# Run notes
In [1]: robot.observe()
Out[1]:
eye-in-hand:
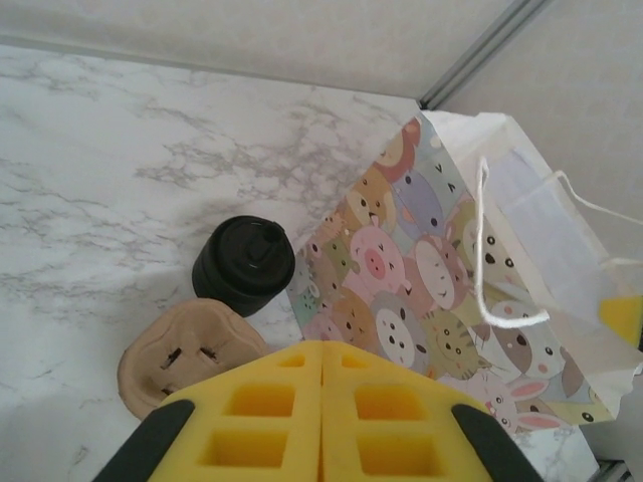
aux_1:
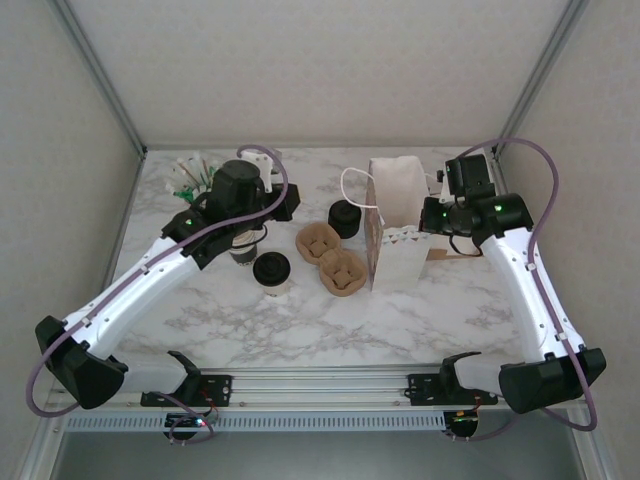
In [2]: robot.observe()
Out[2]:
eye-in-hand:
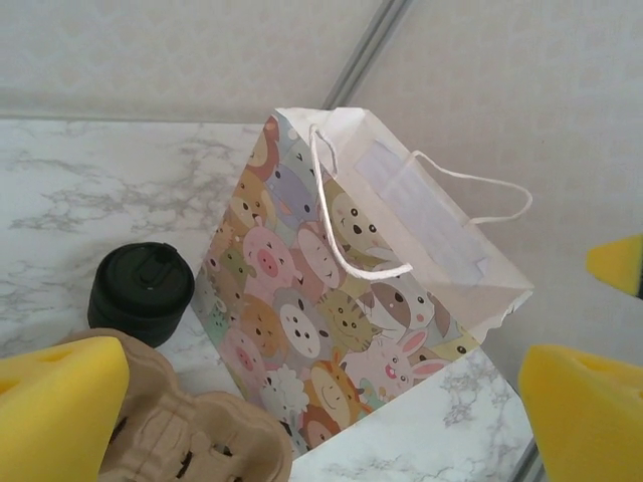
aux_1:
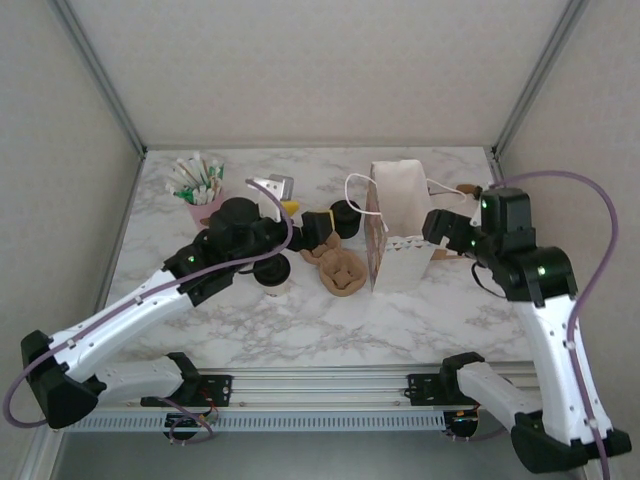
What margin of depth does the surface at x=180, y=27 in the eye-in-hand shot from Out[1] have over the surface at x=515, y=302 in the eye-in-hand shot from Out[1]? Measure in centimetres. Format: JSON {"result_cm": 27.1}
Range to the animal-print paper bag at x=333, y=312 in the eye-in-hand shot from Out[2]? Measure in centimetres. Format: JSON {"result_cm": 29.9}
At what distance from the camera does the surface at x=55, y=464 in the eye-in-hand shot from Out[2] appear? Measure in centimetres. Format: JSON {"result_cm": 7.2}
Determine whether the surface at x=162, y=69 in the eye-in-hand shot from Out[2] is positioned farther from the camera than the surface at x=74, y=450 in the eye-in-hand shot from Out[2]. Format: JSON {"result": true}
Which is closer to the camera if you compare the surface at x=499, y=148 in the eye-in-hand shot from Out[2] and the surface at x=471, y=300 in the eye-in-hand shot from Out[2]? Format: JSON {"result": "surface at x=471, y=300 in the eye-in-hand shot from Out[2]"}
